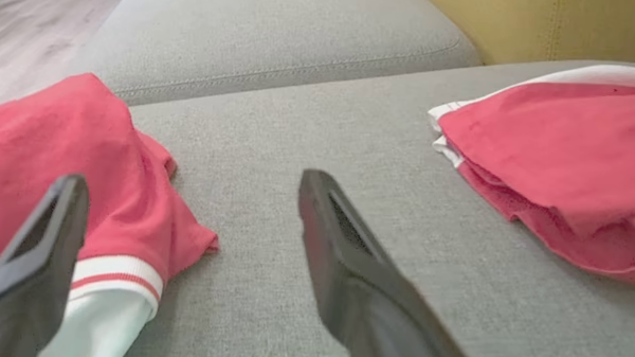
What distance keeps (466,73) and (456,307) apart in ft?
0.98

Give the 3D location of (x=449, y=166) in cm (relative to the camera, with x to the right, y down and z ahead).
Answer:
(7.6, -0.8, 34.0)

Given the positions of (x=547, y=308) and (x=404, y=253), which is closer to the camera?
(x=547, y=308)

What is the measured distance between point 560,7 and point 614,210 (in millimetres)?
430

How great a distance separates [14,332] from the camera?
66 mm

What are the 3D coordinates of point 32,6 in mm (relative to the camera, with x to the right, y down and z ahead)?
(-1627, -997, 2694)

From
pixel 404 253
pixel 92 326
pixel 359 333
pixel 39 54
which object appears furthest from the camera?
pixel 39 54

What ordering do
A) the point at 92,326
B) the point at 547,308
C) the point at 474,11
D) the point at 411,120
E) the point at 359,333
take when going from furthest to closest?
the point at 474,11
the point at 411,120
the point at 547,308
the point at 92,326
the point at 359,333

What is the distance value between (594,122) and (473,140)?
5.7 cm

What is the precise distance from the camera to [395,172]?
1.098 ft

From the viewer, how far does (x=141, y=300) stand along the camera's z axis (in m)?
0.20

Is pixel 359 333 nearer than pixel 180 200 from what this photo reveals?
Yes

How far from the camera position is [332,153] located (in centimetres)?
35.5

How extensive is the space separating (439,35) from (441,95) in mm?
267

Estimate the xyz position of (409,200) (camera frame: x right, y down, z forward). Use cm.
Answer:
(4.8, 1.2, 31.0)

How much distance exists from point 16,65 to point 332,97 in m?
1.81

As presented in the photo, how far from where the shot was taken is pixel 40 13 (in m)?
2.52

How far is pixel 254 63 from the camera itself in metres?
0.63

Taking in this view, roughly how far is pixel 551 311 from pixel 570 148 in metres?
0.09

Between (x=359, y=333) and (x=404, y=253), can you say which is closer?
(x=359, y=333)

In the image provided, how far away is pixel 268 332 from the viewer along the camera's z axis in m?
0.23

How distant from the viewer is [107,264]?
0.20 meters

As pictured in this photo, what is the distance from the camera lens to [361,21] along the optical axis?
0.69 meters
